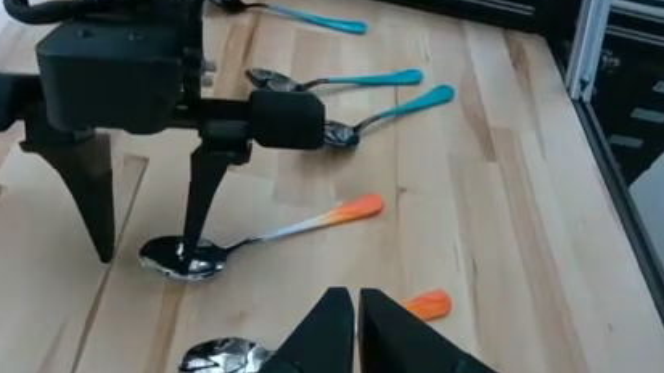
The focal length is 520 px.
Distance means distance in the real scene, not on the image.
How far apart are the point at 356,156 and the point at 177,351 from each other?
199 millimetres

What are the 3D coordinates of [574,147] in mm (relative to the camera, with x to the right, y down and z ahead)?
(215, -34, 474)

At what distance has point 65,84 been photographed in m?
0.192

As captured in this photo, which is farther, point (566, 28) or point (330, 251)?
point (566, 28)

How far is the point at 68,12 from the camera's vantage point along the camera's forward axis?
8.70 inches

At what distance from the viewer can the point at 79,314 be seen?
0.270 m

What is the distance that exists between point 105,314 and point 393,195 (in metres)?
0.209

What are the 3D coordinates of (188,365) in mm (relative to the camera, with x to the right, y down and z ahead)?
(-69, 87, 244)

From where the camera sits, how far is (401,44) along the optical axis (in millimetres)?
521

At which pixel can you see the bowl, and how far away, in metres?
[166,256], 0.286 metres

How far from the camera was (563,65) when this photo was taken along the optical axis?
55.9 cm

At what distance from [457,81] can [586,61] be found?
0.467 ft

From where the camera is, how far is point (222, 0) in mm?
485

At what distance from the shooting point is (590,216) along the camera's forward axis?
16.40 inches

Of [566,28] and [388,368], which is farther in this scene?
[566,28]

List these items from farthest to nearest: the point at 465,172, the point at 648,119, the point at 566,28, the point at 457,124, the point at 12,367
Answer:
1. the point at 648,119
2. the point at 566,28
3. the point at 457,124
4. the point at 465,172
5. the point at 12,367

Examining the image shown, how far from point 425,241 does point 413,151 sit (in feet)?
0.291

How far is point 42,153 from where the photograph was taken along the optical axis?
253mm

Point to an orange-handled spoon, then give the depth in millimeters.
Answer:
[352, 209], 360 millimeters
